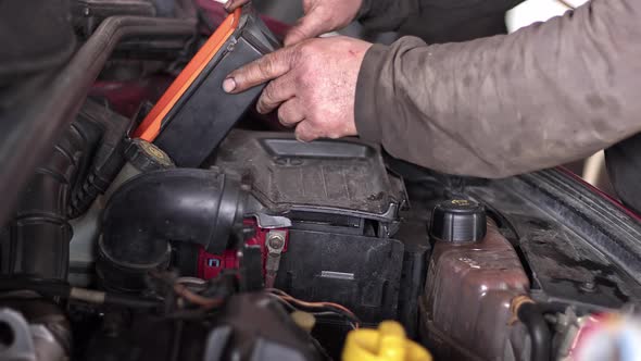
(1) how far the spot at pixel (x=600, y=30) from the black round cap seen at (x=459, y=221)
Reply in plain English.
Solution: roughly 0.281 meters
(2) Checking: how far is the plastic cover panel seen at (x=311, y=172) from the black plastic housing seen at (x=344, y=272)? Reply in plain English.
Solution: Roughly 0.153 meters in a straight line.
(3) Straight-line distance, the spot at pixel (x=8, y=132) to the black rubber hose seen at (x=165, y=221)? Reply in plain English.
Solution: 0.291 meters
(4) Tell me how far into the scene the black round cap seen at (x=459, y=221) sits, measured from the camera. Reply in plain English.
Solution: Estimated at 1.143 meters.
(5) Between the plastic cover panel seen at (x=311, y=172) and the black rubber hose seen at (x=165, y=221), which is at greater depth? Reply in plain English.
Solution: The farther one is the plastic cover panel.
